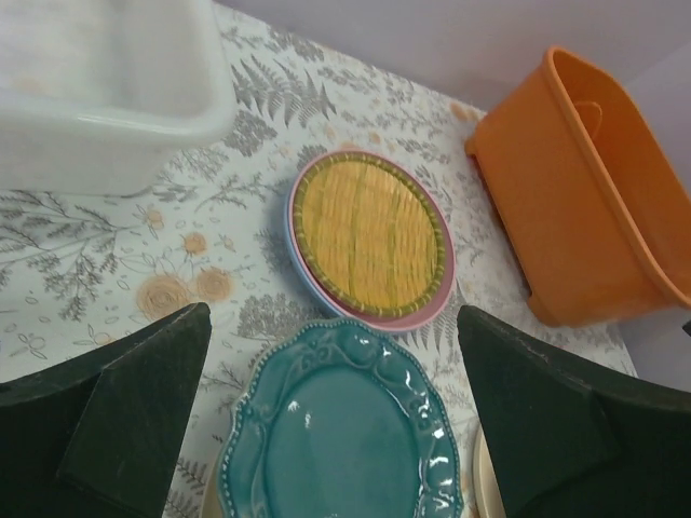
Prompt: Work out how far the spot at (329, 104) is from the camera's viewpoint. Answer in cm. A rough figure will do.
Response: Roughly 53 centimeters

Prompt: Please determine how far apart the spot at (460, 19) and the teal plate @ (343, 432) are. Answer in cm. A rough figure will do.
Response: Roughly 56 centimeters

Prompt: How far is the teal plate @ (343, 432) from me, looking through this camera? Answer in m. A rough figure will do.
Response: Roughly 0.30 meters

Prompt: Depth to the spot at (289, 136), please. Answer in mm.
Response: Roughly 466 millimeters

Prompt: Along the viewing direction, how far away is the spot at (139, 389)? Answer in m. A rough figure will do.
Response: Roughly 0.10 meters

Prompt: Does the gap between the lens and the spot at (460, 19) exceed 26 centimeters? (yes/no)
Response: Yes

